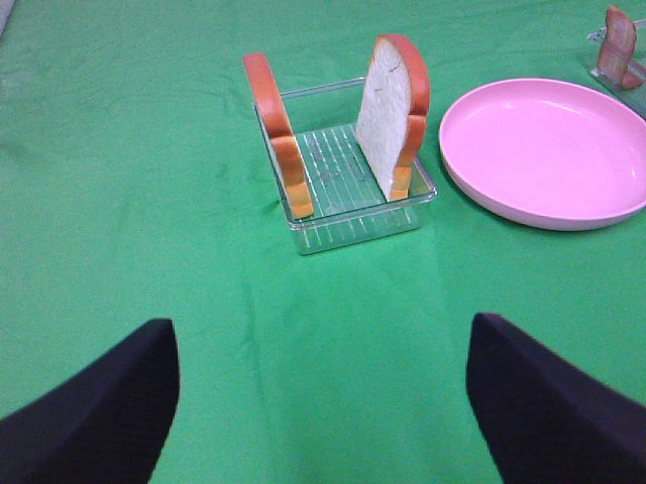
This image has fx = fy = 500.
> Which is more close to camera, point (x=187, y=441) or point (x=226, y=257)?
Point (x=187, y=441)
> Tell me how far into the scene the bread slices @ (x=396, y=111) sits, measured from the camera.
42.7 centimeters
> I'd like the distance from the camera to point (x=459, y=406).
35.5 centimeters
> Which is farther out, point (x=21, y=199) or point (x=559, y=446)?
Point (x=21, y=199)
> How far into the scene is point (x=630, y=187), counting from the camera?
47.6 centimeters
